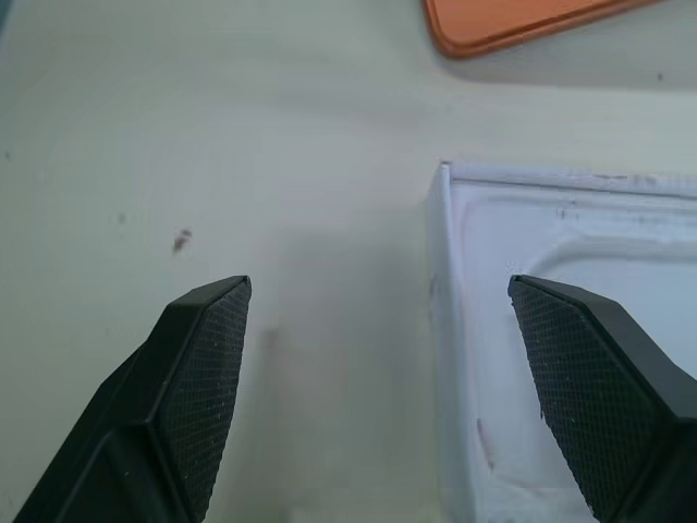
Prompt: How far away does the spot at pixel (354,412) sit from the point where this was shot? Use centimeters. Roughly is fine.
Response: 11

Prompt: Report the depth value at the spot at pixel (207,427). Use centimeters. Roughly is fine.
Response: 7

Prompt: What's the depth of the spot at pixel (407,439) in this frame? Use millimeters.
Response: 108

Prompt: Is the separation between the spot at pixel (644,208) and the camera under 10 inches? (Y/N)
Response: Y

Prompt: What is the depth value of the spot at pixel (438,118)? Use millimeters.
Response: 153

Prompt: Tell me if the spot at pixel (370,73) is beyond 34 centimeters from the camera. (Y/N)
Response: N

